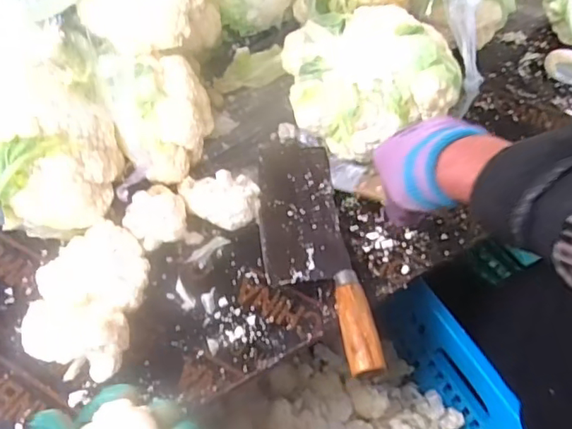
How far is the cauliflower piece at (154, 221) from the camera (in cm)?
56.7
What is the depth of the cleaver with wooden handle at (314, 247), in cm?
56.8
